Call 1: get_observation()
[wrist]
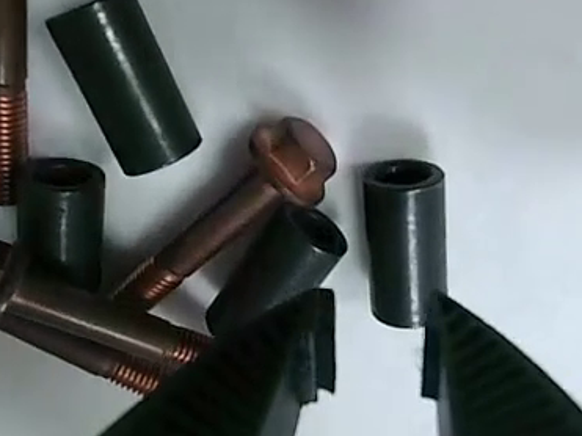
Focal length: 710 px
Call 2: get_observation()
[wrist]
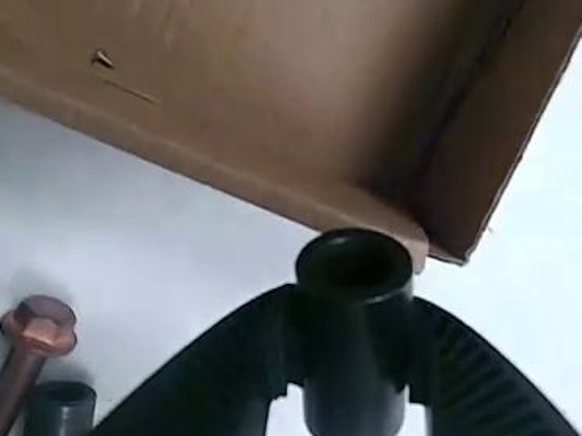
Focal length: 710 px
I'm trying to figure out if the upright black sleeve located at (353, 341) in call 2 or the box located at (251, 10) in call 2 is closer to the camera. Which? The upright black sleeve
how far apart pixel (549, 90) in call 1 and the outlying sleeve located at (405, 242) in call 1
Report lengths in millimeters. 42 mm
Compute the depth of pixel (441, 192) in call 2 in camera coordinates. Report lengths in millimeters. 170 mm
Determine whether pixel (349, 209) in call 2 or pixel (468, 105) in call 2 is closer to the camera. Pixel (349, 209) in call 2
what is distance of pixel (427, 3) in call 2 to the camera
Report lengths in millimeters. 184 mm
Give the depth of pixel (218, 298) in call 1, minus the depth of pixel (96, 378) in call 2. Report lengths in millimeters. -45 mm
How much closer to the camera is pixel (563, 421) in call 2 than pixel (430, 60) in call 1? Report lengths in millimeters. 41 mm
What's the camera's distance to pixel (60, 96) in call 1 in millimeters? 151 mm
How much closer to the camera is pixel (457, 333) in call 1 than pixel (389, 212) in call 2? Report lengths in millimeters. 46 mm
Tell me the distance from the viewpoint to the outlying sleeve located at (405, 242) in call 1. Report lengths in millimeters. 143 mm
